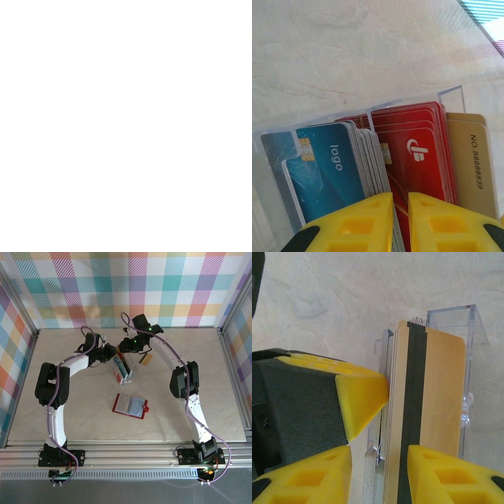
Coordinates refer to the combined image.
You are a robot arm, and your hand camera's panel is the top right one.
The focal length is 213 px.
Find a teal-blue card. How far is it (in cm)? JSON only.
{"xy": [326, 171], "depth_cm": 9.5}
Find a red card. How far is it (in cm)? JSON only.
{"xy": [418, 138], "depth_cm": 9.3}
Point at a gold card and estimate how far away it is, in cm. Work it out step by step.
Position in the image: (472, 155)
Endpoints: (454, 168), (491, 163)
Apparent span = √((491 − 454)² + (168 − 163)²) = 37 px
Actual span ≈ 1.7 cm
Depth = focal length × actual span / apparent span = 213 × 1.7 / 37 = 9.8 cm
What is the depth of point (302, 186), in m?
0.10
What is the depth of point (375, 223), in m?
0.07
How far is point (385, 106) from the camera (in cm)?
20.9
